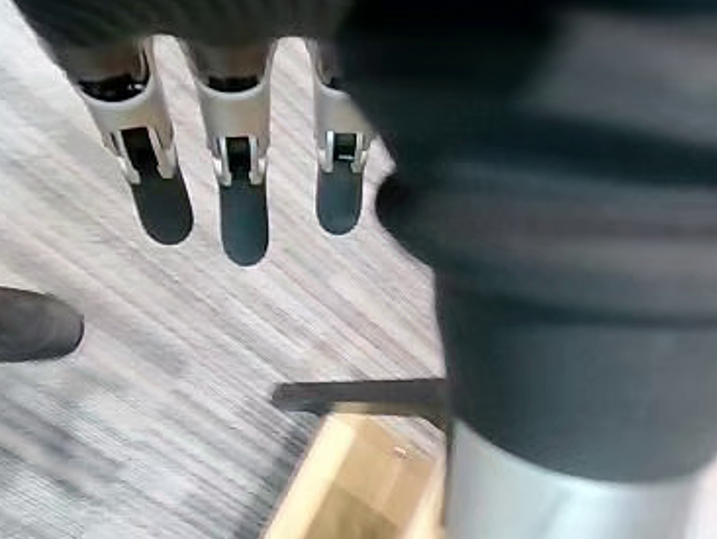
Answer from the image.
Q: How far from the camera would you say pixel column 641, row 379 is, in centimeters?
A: 5.9 centimeters.
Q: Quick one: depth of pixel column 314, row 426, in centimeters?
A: 63.3 centimeters.
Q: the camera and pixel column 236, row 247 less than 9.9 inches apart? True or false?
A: True.
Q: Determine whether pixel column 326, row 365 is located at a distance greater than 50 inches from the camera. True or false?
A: False.
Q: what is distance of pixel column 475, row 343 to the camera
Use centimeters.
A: 6.4 centimeters.
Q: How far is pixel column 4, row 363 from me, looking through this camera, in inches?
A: 18.7 inches.
